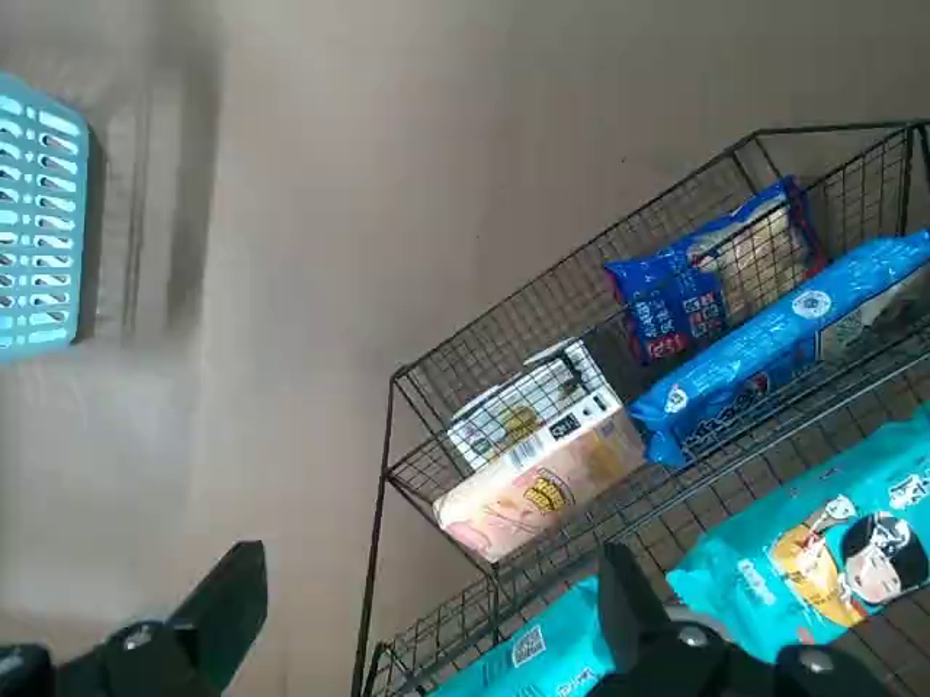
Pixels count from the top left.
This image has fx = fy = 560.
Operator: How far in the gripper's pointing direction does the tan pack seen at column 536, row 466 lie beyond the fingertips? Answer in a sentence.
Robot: In the pointing direction, the distance still to close between the jaws and the tan pack seen at column 536, row 466 is 23.4 cm.
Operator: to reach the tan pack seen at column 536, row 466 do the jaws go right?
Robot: Yes
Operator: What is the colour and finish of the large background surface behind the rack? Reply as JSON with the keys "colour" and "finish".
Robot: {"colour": "beige-grey", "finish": "plain"}
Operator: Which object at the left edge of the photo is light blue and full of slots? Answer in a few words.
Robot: A plastic basket
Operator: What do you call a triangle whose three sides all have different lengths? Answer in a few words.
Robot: A scalene triangle
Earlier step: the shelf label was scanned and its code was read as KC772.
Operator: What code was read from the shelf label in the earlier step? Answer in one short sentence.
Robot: The code read from the shelf label was KC772.
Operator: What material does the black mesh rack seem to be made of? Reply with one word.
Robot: Metal
